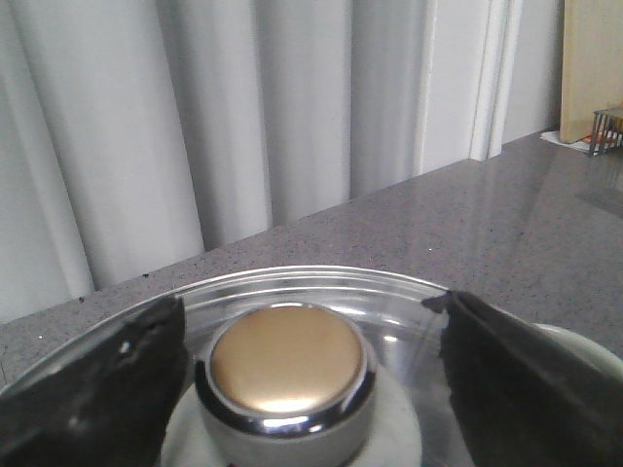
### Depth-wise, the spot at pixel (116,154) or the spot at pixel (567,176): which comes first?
The spot at pixel (116,154).

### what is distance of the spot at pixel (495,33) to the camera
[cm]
66.2cm.

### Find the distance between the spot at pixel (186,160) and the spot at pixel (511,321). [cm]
43.8cm.

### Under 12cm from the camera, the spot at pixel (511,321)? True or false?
True.

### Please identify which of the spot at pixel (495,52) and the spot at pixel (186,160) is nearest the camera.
The spot at pixel (186,160).

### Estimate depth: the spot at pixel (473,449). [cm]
10.1cm.

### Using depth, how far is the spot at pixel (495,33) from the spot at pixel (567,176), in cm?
24.9cm.

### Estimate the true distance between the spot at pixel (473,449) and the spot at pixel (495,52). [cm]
67.6cm.

